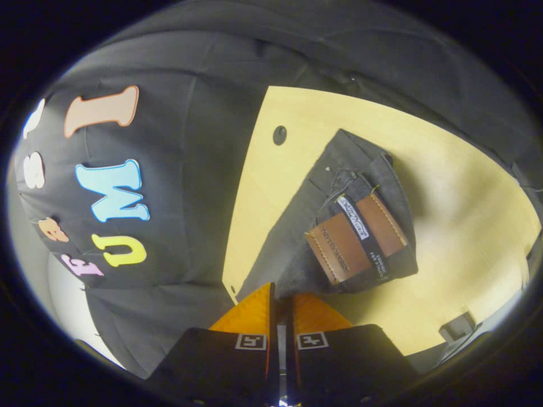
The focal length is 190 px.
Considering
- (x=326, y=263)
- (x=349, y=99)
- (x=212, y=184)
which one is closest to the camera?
(x=326, y=263)

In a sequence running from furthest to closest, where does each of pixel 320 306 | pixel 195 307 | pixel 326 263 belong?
pixel 195 307
pixel 326 263
pixel 320 306

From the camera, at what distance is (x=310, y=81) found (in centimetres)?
61.0

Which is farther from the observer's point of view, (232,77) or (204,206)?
(204,206)

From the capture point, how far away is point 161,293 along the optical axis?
124.7 cm

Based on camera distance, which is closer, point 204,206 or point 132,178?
point 132,178

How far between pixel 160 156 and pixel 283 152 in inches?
19.44

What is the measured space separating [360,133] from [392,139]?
0.07 meters

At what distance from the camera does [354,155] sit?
276mm

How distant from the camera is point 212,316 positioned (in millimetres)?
1208

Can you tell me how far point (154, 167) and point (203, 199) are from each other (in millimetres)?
313

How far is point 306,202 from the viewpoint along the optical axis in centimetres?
39.9

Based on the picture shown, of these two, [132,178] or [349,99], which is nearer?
[349,99]

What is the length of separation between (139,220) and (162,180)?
0.30 m

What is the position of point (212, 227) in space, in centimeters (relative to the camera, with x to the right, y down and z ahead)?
(-34.3, 15.6, 100.3)

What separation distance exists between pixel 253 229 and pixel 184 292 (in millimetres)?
1264

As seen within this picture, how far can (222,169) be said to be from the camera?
792mm

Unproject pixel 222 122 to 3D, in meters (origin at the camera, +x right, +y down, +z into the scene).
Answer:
(-0.201, -0.366, 0.644)

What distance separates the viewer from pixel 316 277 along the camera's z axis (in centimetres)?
12.6

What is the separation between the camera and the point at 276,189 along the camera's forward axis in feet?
1.73

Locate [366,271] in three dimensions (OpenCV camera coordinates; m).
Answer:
(0.069, 0.056, 0.112)

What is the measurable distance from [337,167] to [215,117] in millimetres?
552

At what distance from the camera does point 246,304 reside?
9.8 cm
